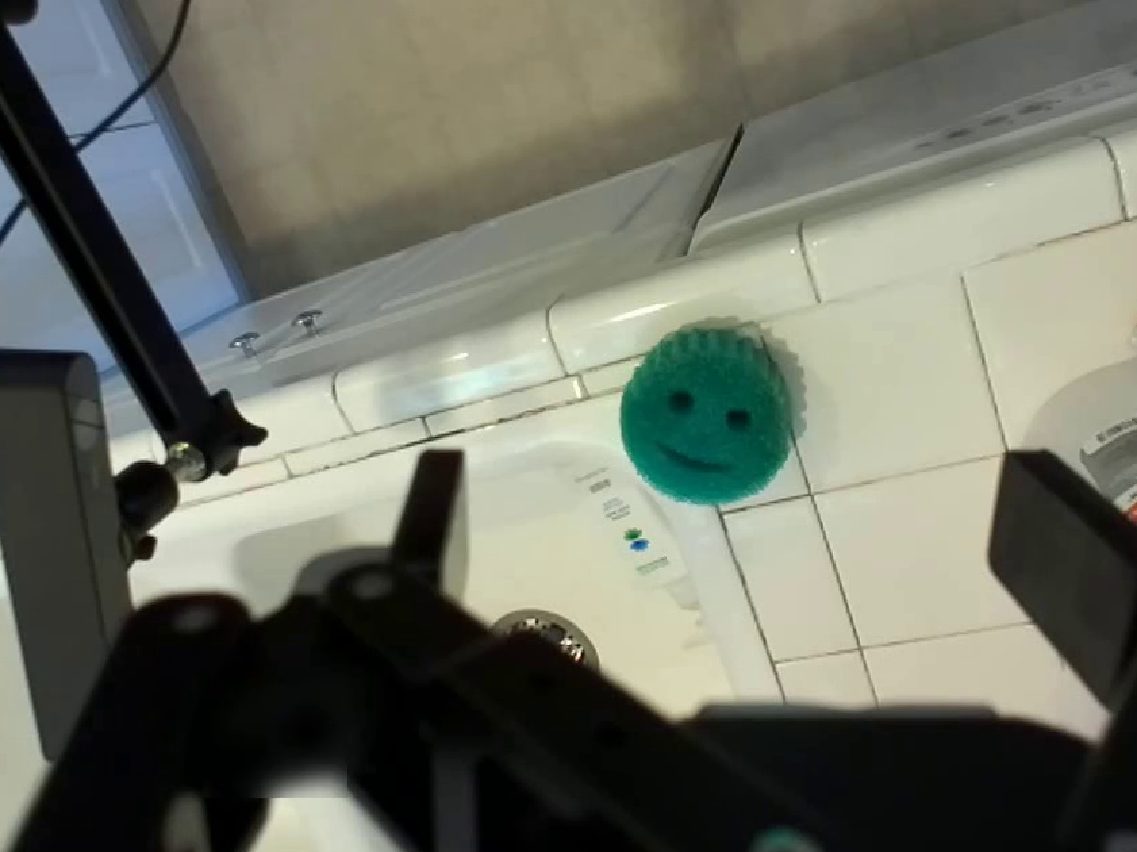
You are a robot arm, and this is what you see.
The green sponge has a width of 3.7 in.
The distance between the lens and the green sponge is 22.0 in.
